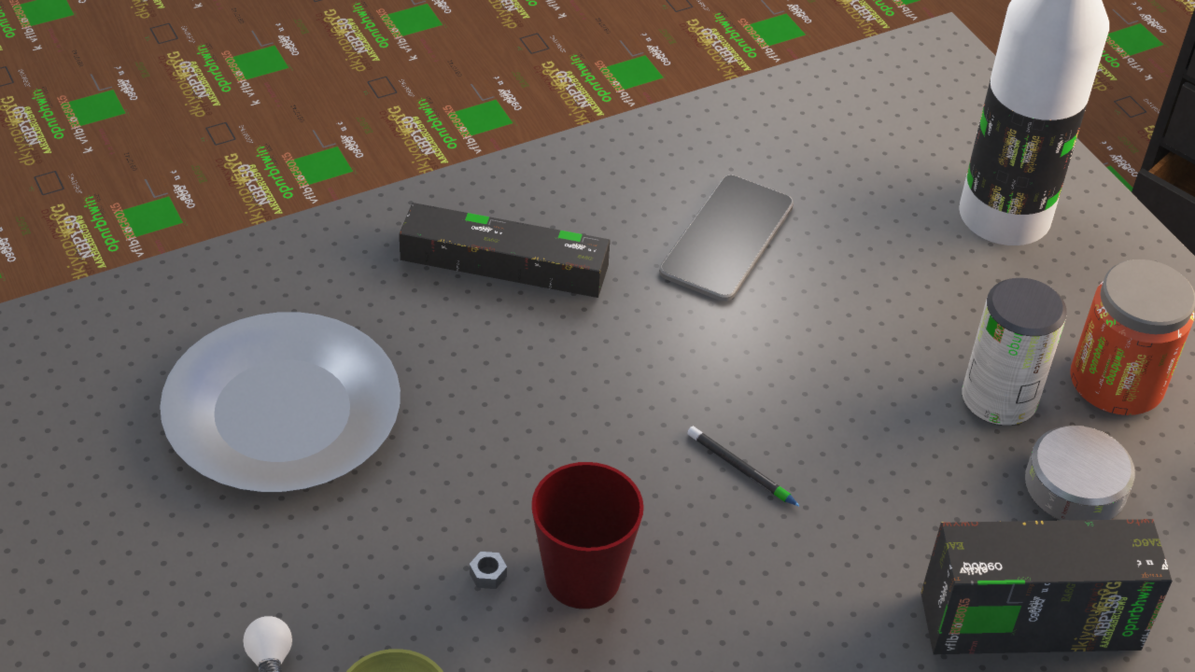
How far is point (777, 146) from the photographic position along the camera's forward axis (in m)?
1.904

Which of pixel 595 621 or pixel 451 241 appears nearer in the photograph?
pixel 595 621

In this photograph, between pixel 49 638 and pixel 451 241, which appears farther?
pixel 451 241

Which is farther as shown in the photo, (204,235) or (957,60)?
(204,235)

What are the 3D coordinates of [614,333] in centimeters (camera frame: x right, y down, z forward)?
(1.5, -0.2, 172.4)

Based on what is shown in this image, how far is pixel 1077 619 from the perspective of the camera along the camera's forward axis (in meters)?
1.481

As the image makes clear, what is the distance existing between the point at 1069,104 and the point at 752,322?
1.103 ft

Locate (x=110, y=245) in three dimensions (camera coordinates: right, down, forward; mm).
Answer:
(-739, -137, 2948)

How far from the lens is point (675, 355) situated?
1710 millimetres

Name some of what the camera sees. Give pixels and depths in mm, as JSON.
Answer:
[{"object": "cup", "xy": [585, 521], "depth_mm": 1540}, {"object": "can", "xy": [1079, 474], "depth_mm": 1592}]

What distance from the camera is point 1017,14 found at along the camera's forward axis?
166.9 centimetres

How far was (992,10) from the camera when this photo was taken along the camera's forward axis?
343.8 cm

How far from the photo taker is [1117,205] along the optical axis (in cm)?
186.6

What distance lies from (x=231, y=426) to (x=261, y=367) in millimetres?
69

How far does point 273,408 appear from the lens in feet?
5.392

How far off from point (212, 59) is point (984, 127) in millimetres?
1817

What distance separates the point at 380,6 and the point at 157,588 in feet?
6.585

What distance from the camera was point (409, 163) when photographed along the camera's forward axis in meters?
3.101
